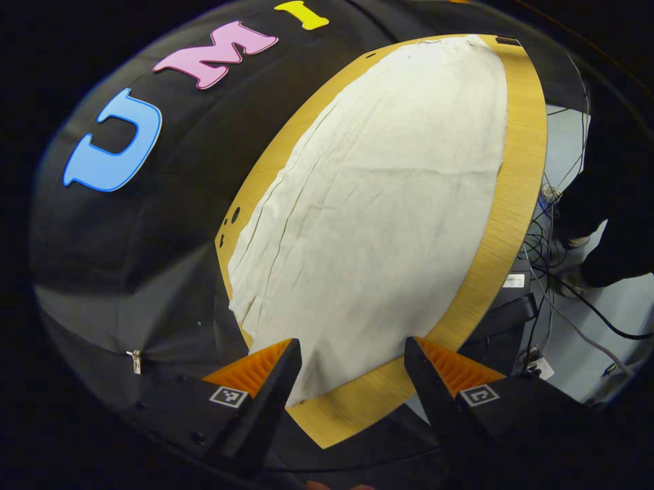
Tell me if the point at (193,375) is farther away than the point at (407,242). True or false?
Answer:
true
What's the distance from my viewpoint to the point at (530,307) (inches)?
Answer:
10.3 in
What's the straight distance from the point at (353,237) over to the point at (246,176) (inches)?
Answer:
25.6 in
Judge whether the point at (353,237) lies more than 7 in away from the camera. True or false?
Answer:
true
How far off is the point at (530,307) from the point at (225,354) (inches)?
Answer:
32.1 in
